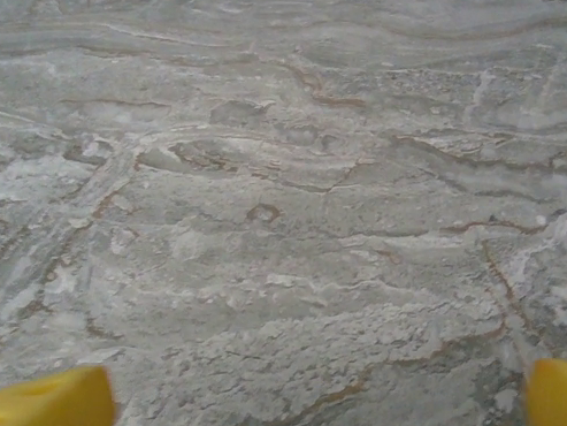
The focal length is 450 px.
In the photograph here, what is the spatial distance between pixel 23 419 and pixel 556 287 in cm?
17.8

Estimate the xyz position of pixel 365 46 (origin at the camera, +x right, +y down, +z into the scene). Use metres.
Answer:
(0.054, -0.110, 0.295)

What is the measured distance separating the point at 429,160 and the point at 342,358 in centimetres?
11.3

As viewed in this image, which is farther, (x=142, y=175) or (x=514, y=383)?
(x=142, y=175)

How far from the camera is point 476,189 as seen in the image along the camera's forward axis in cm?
20.6

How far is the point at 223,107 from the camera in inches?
10.23

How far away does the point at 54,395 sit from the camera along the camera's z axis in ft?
0.263

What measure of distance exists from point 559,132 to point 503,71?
60 millimetres

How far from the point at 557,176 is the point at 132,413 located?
0.686 ft

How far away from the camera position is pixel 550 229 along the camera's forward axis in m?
0.188

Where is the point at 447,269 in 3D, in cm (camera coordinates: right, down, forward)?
(6.7, 2.3, 17.9)

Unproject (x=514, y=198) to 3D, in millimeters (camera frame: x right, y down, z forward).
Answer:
(107, -7, 201)

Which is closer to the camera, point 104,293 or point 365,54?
point 104,293

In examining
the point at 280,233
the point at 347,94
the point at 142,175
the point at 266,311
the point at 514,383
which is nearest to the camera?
the point at 514,383

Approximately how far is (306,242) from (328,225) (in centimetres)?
1.3

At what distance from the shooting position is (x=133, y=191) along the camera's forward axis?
0.220 meters

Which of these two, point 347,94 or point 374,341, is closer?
point 374,341

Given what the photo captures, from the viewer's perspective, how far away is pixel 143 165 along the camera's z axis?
232 millimetres

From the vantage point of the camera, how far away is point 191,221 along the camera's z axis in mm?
205

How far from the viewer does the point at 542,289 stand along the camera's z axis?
6.67 inches

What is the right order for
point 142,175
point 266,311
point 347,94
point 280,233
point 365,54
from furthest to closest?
1. point 365,54
2. point 347,94
3. point 142,175
4. point 280,233
5. point 266,311

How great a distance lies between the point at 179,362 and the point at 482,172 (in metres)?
0.161

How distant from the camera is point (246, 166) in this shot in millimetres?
227
